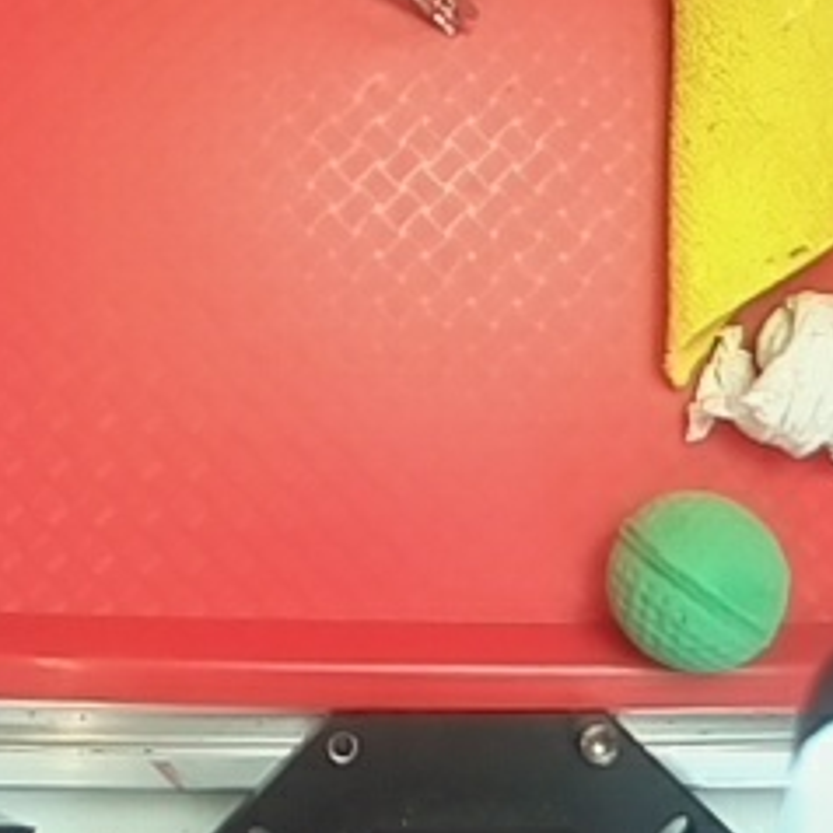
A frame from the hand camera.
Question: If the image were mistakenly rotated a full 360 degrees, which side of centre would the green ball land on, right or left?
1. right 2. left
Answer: 1

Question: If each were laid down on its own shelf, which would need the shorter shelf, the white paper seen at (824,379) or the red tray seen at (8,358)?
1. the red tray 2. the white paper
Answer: 2

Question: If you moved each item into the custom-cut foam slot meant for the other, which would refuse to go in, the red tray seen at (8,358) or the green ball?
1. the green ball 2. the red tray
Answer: 2

